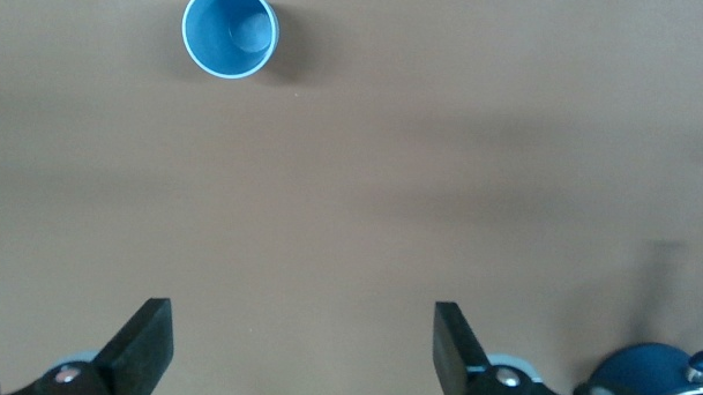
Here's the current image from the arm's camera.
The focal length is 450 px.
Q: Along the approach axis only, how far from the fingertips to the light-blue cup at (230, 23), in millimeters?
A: Approximately 330 millimeters.
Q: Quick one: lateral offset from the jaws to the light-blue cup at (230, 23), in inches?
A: Estimate: 3.9 inches left.
